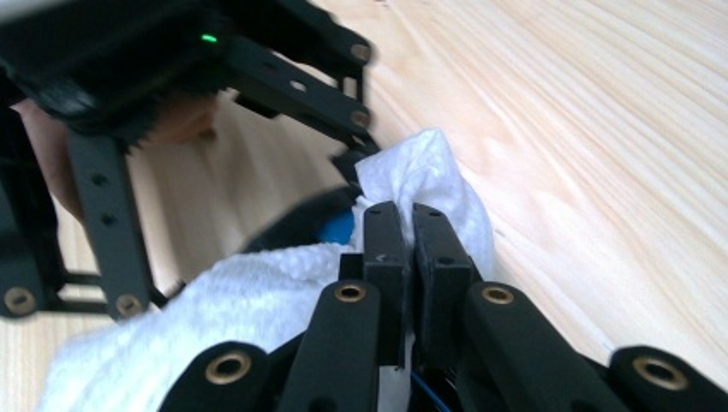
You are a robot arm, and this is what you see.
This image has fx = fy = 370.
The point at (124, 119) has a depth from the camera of 0.096 meters.
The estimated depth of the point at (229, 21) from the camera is 0.104 meters.
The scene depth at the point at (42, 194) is 0.095 meters.
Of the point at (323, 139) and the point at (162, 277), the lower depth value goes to the point at (162, 277).
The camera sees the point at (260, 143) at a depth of 0.189 meters.
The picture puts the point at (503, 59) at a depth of 0.205 meters.
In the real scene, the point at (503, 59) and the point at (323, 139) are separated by 0.110 meters, point to point.
